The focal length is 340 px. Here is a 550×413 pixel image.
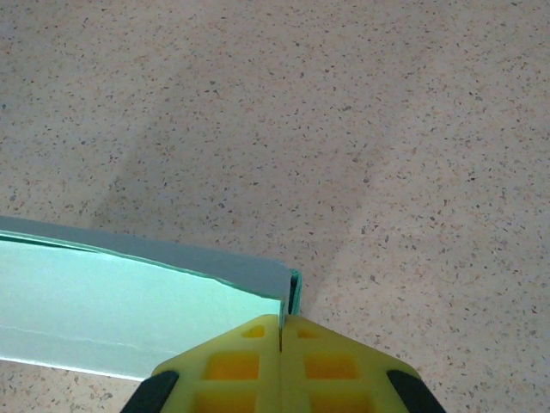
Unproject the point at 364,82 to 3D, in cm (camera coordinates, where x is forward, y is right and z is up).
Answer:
(26.5, 7.0, 10.1)

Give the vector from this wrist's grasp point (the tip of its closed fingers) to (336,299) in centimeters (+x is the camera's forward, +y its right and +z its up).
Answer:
(11.9, 3.7, -2.2)

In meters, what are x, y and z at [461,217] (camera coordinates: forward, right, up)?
(0.227, 0.125, -0.005)

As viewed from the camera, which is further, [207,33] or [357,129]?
[207,33]

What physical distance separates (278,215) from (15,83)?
9.81 inches

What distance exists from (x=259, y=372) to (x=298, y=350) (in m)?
0.011

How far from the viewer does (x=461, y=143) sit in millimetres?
245

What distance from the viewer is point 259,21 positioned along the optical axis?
0.951 feet

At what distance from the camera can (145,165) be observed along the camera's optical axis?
0.813 ft

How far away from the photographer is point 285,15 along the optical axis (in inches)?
11.48

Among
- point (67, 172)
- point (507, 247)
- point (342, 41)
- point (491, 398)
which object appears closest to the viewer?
point (491, 398)

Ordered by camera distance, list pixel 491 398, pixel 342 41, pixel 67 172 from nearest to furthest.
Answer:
pixel 491 398 → pixel 67 172 → pixel 342 41

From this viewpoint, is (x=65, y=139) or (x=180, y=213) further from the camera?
(x=65, y=139)

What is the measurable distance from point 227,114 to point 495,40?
229 millimetres

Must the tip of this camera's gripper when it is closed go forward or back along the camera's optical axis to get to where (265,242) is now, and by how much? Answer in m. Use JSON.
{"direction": "forward", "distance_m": 0.133}

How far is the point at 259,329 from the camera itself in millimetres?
83

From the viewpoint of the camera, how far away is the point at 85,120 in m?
0.263

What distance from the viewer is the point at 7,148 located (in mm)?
257

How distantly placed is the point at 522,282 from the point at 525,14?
9.05 inches

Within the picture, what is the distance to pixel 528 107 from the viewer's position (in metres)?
0.253

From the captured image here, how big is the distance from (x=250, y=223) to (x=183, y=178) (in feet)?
0.198

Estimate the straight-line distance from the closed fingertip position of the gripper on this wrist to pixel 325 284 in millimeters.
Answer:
127

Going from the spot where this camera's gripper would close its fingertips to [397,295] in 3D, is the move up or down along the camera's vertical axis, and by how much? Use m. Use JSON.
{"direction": "down", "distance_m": 0.019}

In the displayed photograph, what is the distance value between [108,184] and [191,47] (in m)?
0.135

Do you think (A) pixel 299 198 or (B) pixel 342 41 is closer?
(A) pixel 299 198

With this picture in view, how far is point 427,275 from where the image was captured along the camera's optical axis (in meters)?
0.215

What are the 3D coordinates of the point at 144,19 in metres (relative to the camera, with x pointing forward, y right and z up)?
(0.296, -0.117, 0.169)
